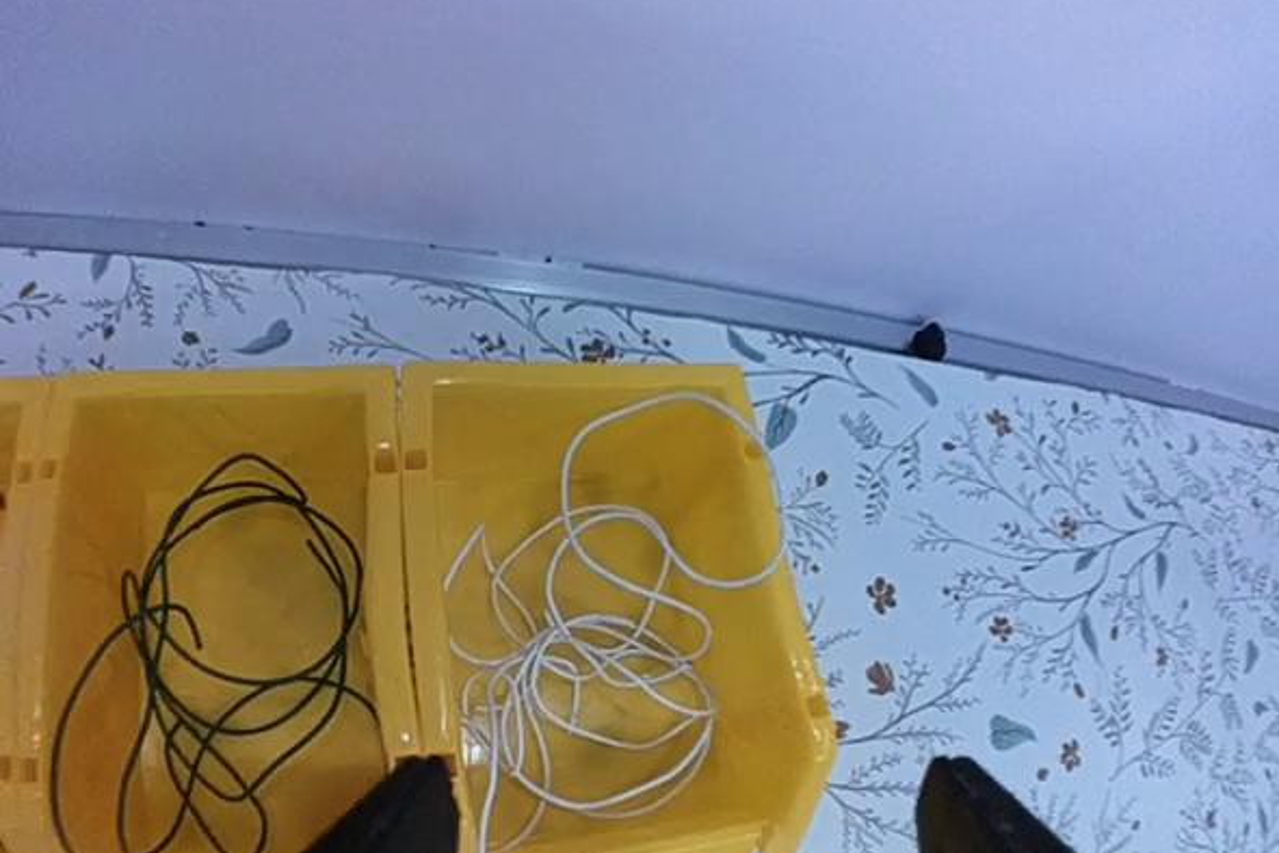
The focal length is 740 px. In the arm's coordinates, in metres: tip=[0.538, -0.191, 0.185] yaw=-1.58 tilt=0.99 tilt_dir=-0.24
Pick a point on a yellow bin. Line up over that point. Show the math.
Yellow bin: at (488, 425)
Spot straight below the gripper: (528, 795)
Offset right in the picture ≈ -0.030 m
Offset up in the picture ≈ 0.120 m
Picture right, in the arm's axes = (cos(yaw), sin(yaw)) = (cos(-1.58), sin(-1.58)) = (-0.009, -1.000)
Picture up, in the arm's axes = (-sin(yaw), cos(yaw)) = (1.000, -0.009)
Move = offset right × picture right + offset up × picture up = -0.030 × (-0.009, -1.000) + 0.120 × (1.000, -0.009) = (0.120, 0.029) m
Goal = tip + move = (0.538, -0.191) + (0.120, 0.029) = (0.658, -0.162) m
Distance to move = √(0.120² + 0.029²) = 0.123 m
Lined up before the move (within 0.02 m)? 0.123 ≥ 0.02, so no
